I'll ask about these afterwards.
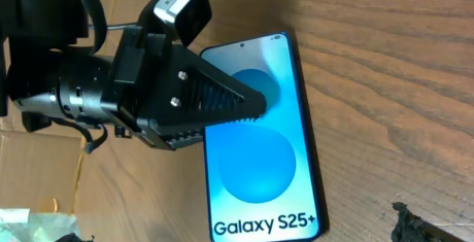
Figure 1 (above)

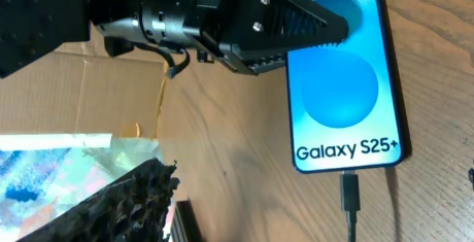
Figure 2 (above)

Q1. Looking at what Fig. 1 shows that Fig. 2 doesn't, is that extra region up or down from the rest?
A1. up

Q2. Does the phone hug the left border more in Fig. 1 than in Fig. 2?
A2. yes

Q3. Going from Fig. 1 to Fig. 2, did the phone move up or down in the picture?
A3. up

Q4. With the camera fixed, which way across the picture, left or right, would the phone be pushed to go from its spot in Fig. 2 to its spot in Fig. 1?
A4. left

